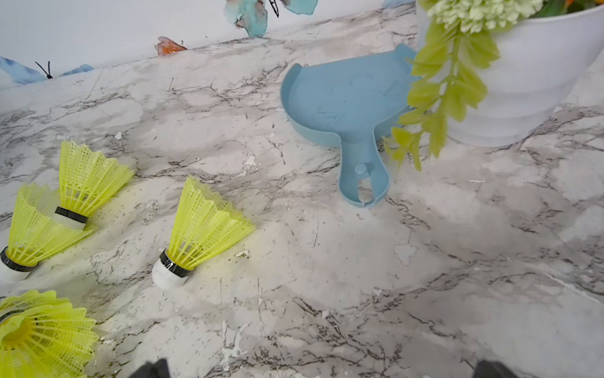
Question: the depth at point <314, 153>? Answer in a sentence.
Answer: Relative to the camera, point <314, 153> sits at a depth of 311 millimetres.

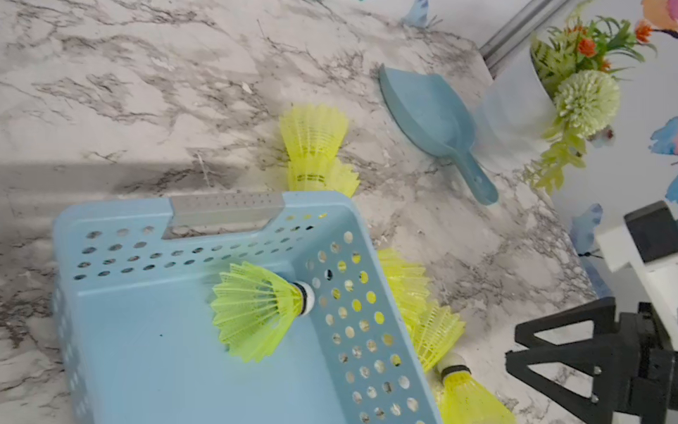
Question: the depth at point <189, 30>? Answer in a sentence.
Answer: Relative to the camera, point <189, 30> sits at a depth of 449 millimetres.

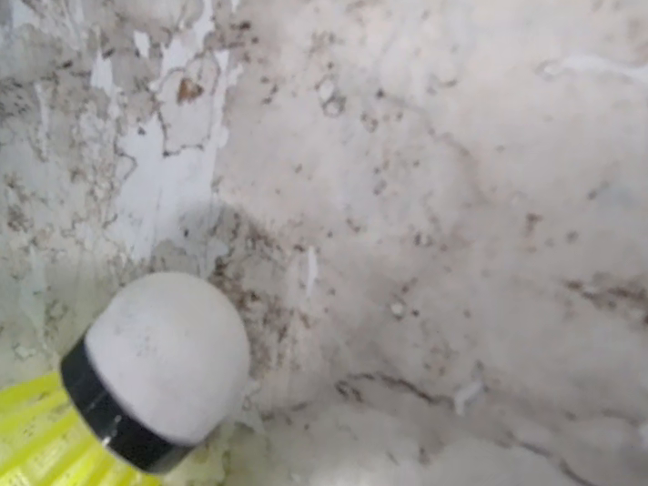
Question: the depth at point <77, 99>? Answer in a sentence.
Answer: Relative to the camera, point <77, 99> sits at a depth of 117 millimetres.

